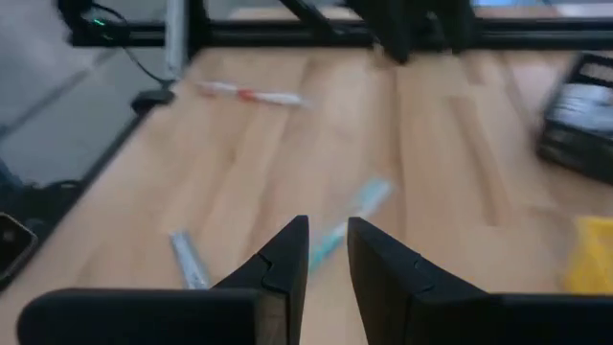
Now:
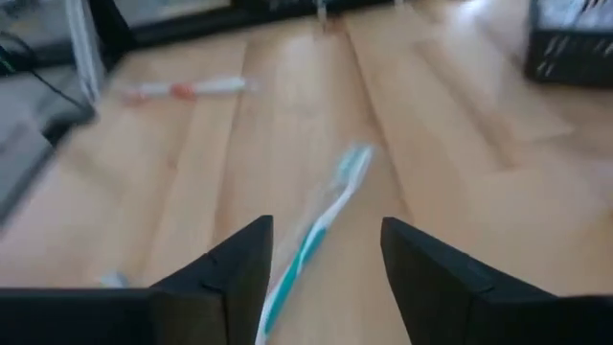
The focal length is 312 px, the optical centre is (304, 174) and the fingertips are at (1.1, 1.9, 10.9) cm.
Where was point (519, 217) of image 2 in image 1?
[488, 264]
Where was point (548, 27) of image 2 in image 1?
[557, 121]
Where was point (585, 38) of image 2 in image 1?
[588, 138]
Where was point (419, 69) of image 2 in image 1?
[447, 122]
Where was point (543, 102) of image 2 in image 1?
[541, 177]
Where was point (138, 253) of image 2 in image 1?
[196, 221]
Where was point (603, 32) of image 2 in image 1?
[601, 136]
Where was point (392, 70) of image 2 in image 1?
[424, 117]
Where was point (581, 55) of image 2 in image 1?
[583, 149]
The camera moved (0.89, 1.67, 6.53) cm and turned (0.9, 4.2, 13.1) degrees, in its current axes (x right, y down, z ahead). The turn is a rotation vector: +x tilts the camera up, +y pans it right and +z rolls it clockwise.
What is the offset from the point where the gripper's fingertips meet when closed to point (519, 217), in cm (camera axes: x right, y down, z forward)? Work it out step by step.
Same point in image 1: (488, 264)
Lens distortion: small
With the camera's turn undone = (488, 264) rotated by (-0.9, -4.2, -13.1) degrees = (474, 226)
Disparity in x = 474 - 519 = -45 px
Pixels from centre = 474 - 304 = 170 px
Depth = (focal length × move right - pixels from centre × move ahead) / disparity = (312 × 0.89 - 170 × 6.53) / (-45) = (277.68 - 1110.1) / (-45) = -832.42 / (-45) = 18.5 cm
Right of the camera ≈ 12.9 cm
Down from the camera ≈ 2.6 cm
From the fingertips = (right, down, depth) - fingertips = (12.9, 2.6, 18.5) - (1.1, 1.9, 10.9) = (11.8, 0.7, 7.6) cm
Between the fingers? no
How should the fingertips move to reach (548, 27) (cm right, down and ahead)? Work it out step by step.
Same point in image 1: (557, 121)
Lens distortion: small
With the camera's turn undone = (557, 121) rotated by (-0.9, -4.2, -13.1) degrees = (504, 78)
Disparity in y = 78 - 27 = 51 px
Pixels from centre = 78 - 174 = -96 px
Depth = (focal length × move down - pixels from centre × move ahead) / disparity = (312 × 1.67 - (-96) × 6.53) / 51 = (521.04 - (-626.88)) / 51 = 1147.92 / 51 = 22.5 cm
Right of the camera ≈ 17.9 cm
Down from the camera ≈ -10.8 cm
From the fingertips = (right, down, depth) - fingertips = (17.9, -10.8, 22.5) - (1.1, 1.9, 10.9) = (16.8, -12.7, 11.6) cm
Between the fingers? no
